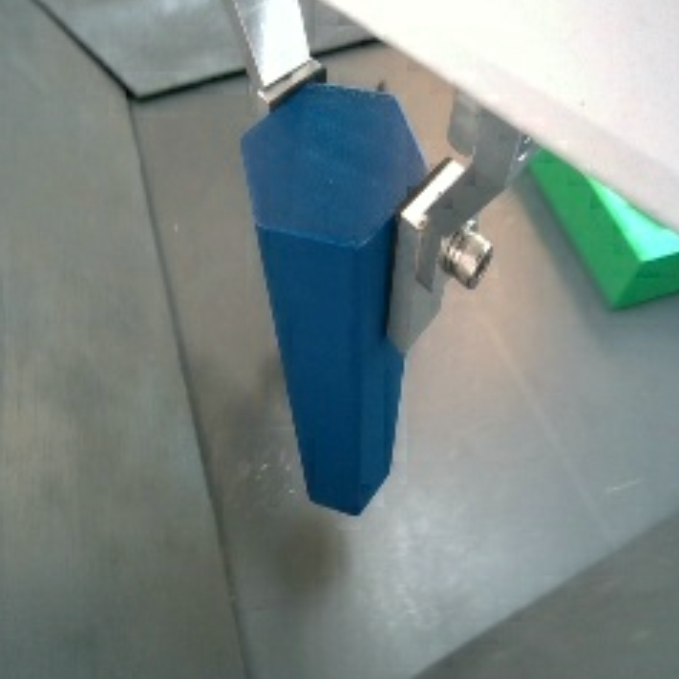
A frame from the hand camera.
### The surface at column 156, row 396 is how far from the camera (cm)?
Roughly 30 centimetres

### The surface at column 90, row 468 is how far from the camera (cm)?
Roughly 25 centimetres

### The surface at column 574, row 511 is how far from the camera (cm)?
Roughly 31 centimetres

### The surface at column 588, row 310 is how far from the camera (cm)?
Roughly 39 centimetres

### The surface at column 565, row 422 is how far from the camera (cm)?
Roughly 34 centimetres

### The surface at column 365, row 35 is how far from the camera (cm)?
Roughly 56 centimetres

